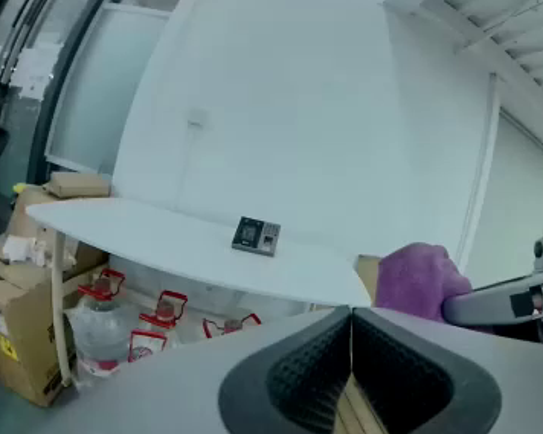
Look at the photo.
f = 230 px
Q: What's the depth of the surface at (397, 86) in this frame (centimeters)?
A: 119.1 cm.
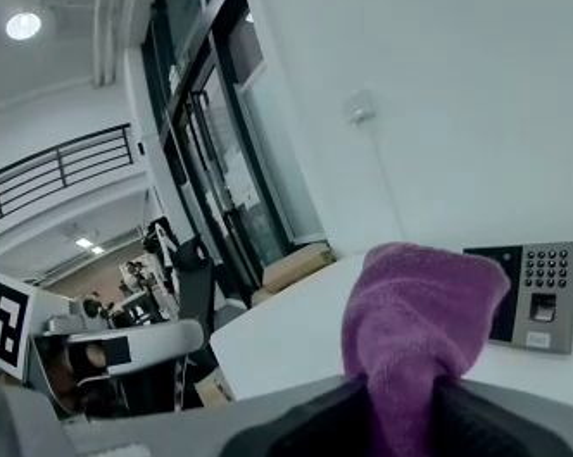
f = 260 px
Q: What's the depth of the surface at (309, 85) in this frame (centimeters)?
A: 96.1 cm.
